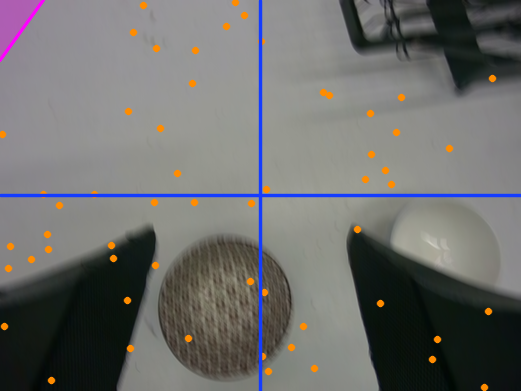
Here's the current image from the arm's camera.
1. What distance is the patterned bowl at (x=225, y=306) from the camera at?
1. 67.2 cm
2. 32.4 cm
2. 32.4 cm
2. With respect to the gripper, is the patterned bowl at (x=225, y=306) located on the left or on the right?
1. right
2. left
2. left
